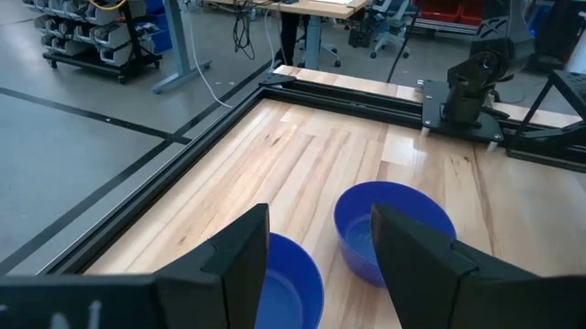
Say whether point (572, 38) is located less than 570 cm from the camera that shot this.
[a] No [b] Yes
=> b
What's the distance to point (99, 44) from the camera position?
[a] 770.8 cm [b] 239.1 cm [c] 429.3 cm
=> b
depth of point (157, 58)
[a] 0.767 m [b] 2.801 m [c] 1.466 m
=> b
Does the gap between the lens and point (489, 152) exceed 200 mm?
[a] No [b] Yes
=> b
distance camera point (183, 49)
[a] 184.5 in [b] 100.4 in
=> b
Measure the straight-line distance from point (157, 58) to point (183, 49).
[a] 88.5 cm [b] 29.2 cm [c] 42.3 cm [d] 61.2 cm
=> c
